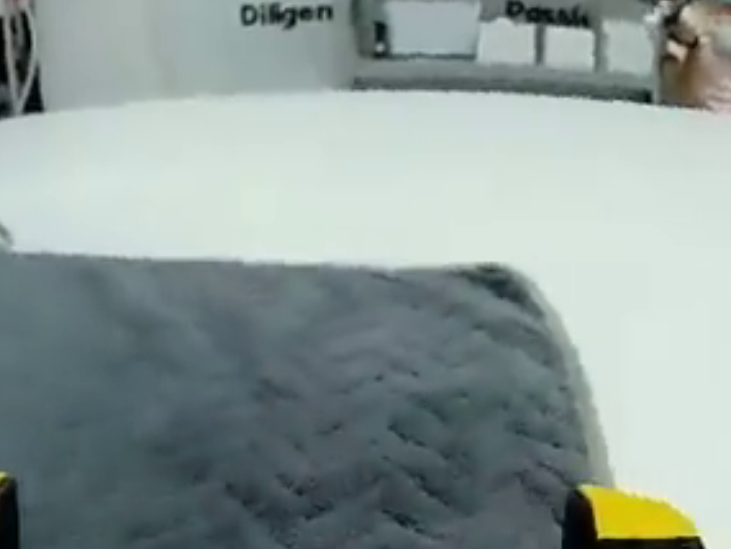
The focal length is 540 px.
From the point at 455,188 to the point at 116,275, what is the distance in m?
0.274

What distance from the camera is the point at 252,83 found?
256.7cm

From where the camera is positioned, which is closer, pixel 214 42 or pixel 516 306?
pixel 516 306

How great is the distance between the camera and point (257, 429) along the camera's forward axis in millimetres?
190

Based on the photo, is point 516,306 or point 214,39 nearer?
point 516,306

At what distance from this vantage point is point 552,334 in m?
0.241

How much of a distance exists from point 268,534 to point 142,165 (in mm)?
486

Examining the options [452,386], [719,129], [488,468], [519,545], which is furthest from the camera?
[719,129]

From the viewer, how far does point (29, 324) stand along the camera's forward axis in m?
0.247

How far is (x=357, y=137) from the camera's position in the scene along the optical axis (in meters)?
0.616

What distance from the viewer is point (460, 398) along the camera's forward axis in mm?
205

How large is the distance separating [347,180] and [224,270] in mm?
188

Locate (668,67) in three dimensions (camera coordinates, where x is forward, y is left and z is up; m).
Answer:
(1.193, -0.815, 0.513)

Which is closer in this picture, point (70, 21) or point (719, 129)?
point (719, 129)

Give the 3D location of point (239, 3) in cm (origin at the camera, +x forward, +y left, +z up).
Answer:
(239.1, 58.3, 133.6)

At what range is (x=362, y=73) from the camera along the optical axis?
2025 mm

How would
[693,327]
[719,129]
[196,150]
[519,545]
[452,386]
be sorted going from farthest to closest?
[719,129] → [196,150] → [693,327] → [452,386] → [519,545]

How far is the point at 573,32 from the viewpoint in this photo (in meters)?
2.044

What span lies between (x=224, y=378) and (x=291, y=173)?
0.990ft

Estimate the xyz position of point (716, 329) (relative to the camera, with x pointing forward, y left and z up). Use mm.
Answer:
(244, -188, -31)

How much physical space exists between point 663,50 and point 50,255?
56.25 inches

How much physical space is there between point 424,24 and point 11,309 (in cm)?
212.2

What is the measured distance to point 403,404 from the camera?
0.203 m
